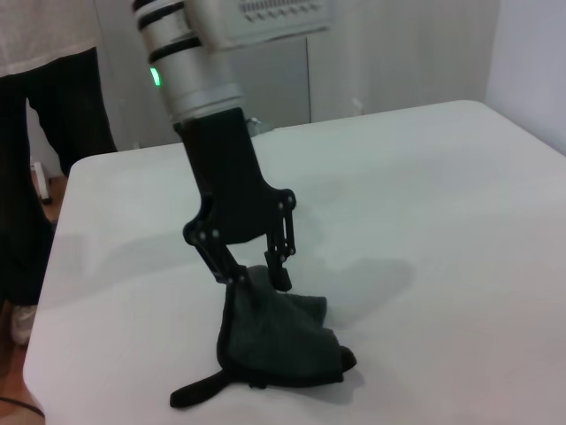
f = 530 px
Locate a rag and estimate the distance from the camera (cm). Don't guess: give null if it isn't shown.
(x=279, y=345), 39 centimeters
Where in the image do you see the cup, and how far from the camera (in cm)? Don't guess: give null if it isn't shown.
null
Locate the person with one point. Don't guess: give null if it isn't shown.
(x=72, y=111)
